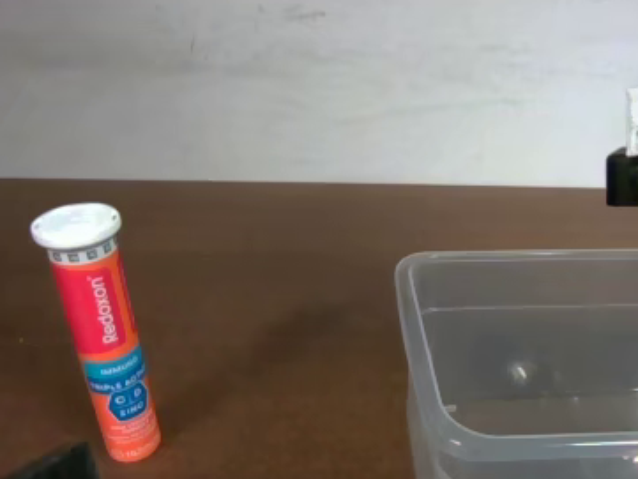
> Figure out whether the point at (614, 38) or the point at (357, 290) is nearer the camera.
the point at (357, 290)
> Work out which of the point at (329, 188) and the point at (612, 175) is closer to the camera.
the point at (612, 175)
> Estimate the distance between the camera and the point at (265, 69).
586mm
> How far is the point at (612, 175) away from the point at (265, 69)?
422mm
